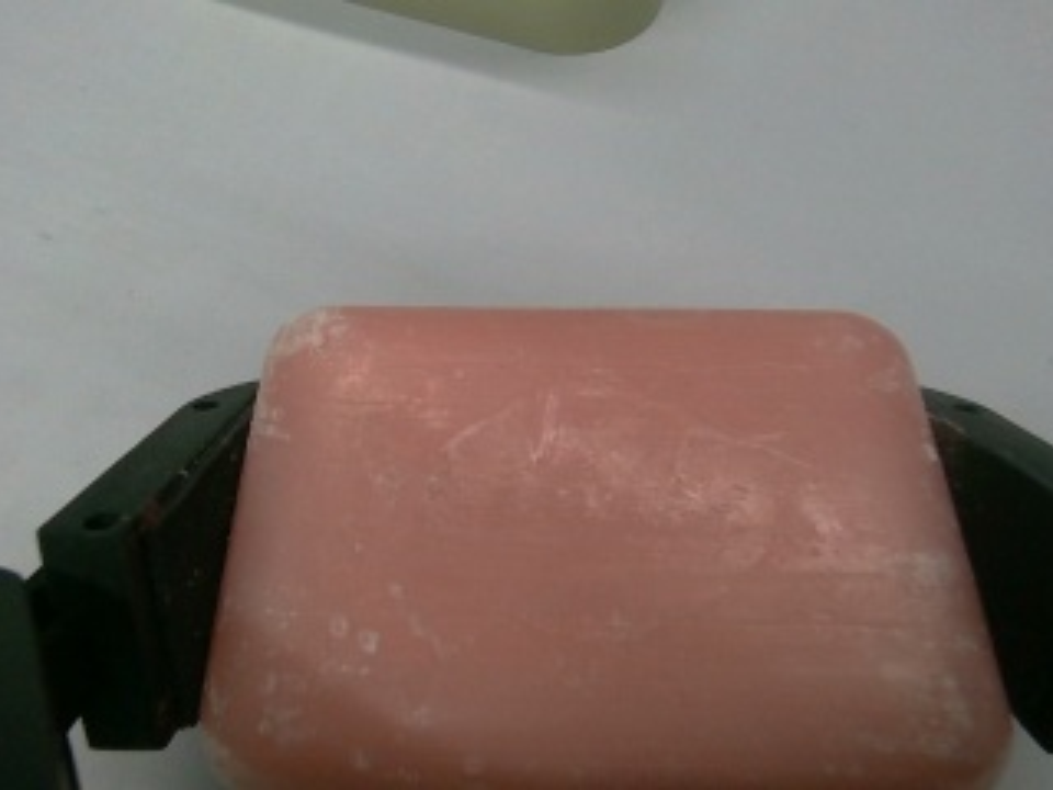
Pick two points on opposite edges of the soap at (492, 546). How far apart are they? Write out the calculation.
Actual size ≈ 7.0 cm
Endpoints: (232, 545), (963, 550)
Size in the image = √((963 − 232)² + (550 − 545)²) = 731 px
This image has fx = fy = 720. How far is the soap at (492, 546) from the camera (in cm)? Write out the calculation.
Distance from the camera = focal length × actual size ÷ size in the image = 720 × 7.0 ÷ 731 = 6.9 cm
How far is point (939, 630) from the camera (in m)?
0.062
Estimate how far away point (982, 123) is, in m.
0.138
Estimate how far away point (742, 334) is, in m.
0.078
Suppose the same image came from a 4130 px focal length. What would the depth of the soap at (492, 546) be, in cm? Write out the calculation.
Distance from the camera = focal length × actual size ÷ size in the image = 4130 × 7.0 ÷ 731 = 39.5 cm
